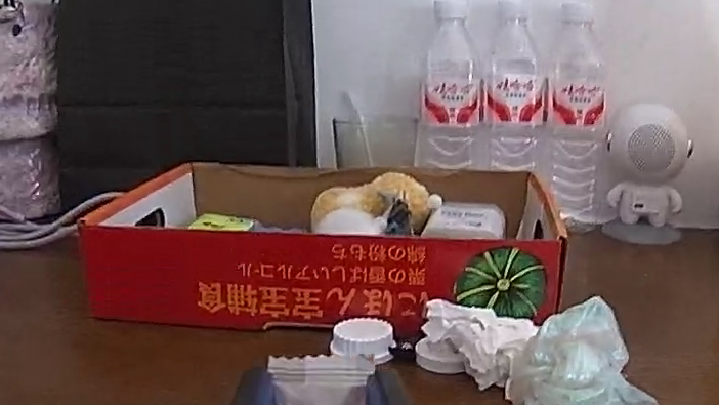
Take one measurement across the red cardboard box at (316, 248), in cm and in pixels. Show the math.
True span ≈ 31.8 cm
Endpoints: (79, 242), (564, 256)
Span in pixels = √((564 - 79)² + (256 - 242)²) = 485 px
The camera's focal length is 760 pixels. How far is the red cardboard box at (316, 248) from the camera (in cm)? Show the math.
Depth = focal length · true span / span in pixels = 760 · 31.8 / 485 = 49.8 cm
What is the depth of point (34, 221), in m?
0.780
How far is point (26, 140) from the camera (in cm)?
78.0
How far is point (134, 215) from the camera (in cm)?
58.8
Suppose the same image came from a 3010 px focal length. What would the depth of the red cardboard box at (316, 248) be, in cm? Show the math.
Depth = focal length · true span / span in pixels = 3010 · 31.8 / 485 = 197.4 cm
